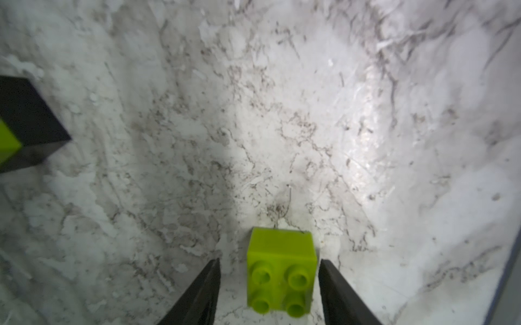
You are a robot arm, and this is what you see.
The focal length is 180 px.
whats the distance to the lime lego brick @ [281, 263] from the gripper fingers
1.8 centimetres.
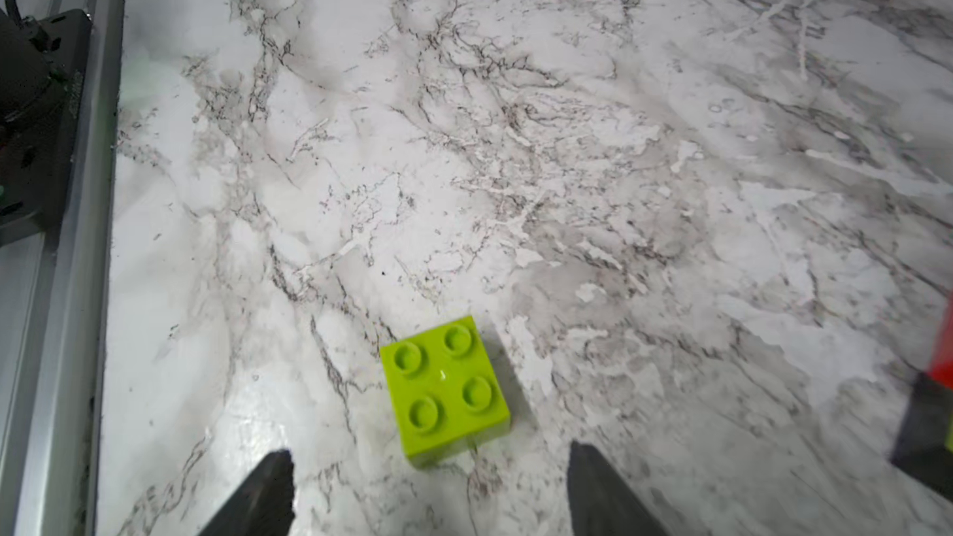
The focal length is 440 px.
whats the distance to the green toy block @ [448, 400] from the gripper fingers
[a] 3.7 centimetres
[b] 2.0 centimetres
[a]
